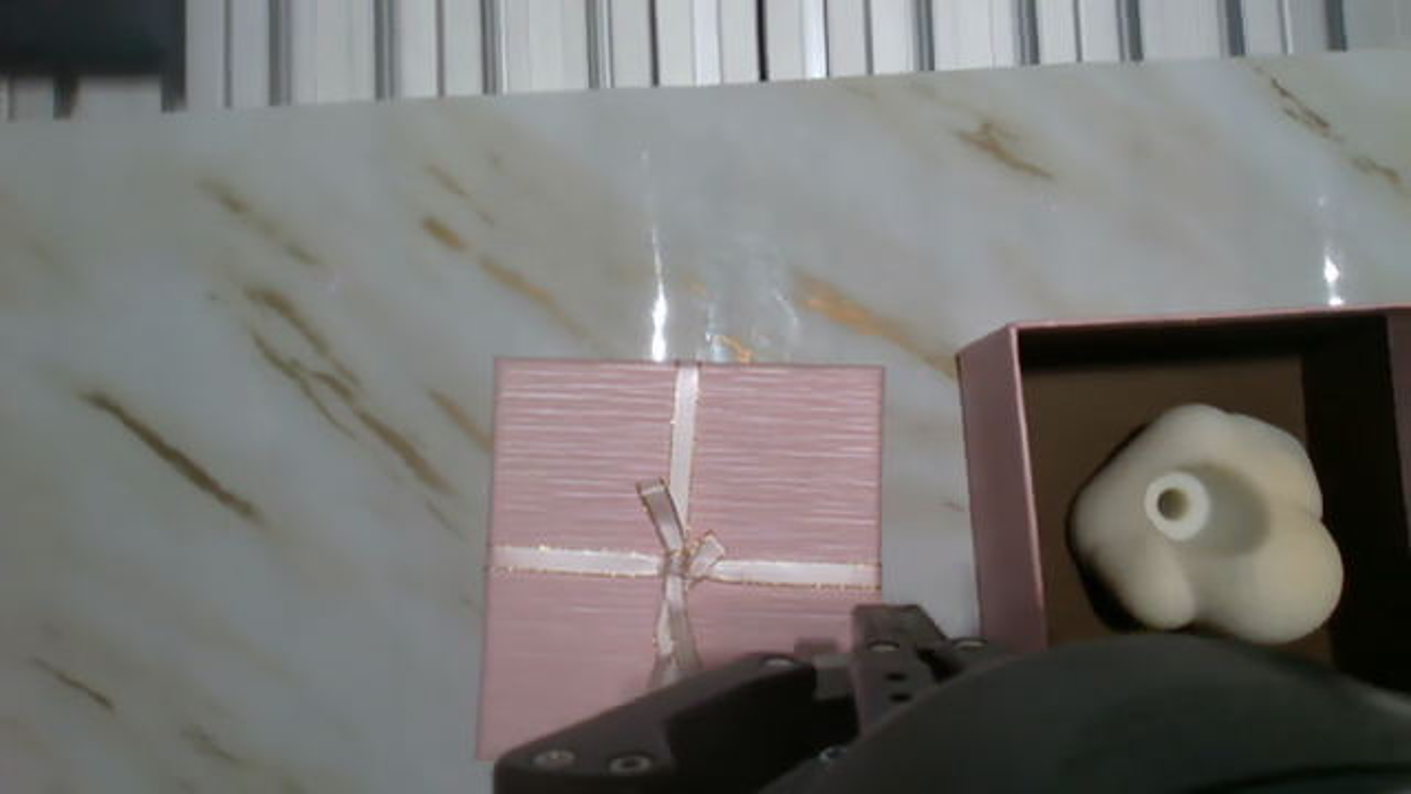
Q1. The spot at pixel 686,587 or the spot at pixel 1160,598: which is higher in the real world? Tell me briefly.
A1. The spot at pixel 1160,598 is higher.

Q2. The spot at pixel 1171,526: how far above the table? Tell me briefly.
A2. It's 3.7 centimetres up.

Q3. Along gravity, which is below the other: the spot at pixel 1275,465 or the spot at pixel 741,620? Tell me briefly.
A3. The spot at pixel 741,620 is lower.

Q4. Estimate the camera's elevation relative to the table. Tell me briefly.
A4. The camera is at 41.2 centimetres.

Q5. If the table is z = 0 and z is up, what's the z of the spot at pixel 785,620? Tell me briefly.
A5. It's 1.9 centimetres up.

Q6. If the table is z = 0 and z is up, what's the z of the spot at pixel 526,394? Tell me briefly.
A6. It's 2.0 centimetres up.

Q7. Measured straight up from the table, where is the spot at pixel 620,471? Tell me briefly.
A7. Its height is 1.9 centimetres.

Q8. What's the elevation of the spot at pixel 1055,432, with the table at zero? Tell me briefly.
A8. Its height is 0.0 centimetres.

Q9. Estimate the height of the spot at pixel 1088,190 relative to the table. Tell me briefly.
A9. Its height is 0.0 centimetres.

